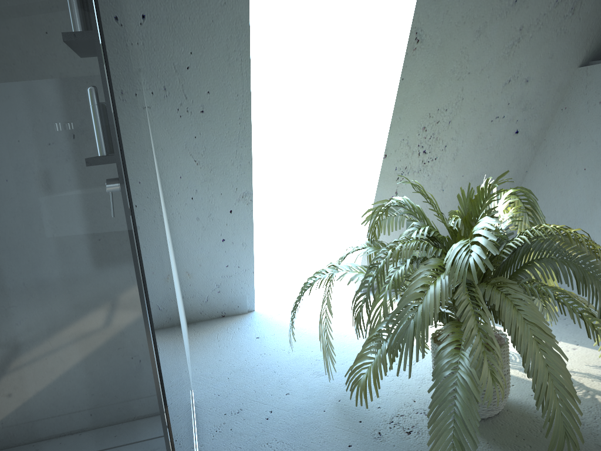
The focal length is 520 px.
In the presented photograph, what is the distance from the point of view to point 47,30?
733 mm

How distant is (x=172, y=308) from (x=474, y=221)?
3.35ft

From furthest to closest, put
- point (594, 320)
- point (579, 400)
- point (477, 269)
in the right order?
point (477, 269) → point (594, 320) → point (579, 400)

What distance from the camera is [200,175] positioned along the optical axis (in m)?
2.38

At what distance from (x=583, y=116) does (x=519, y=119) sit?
288 millimetres

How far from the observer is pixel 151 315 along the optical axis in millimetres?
884

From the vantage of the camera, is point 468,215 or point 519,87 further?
point 519,87

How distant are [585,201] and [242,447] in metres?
2.00

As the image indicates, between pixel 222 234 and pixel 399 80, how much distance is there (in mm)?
1159

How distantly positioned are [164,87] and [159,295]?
1136 millimetres

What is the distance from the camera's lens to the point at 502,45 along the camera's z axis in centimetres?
230

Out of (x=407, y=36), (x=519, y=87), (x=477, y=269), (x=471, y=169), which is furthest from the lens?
(x=471, y=169)

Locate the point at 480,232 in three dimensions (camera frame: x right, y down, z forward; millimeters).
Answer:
(508, 19, 1466)

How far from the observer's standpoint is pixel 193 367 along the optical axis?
2552 millimetres

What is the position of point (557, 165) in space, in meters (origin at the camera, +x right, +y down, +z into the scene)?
(1.35, -0.31, 2.75)

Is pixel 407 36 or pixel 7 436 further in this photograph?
pixel 407 36

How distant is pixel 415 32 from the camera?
2142 millimetres

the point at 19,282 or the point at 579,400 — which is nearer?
the point at 19,282

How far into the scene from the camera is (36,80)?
725 mm

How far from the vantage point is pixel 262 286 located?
3573mm

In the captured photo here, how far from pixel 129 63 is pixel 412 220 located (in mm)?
1066

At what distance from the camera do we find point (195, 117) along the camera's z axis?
216 cm

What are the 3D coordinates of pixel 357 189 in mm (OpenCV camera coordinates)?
(333, -209, 3059)
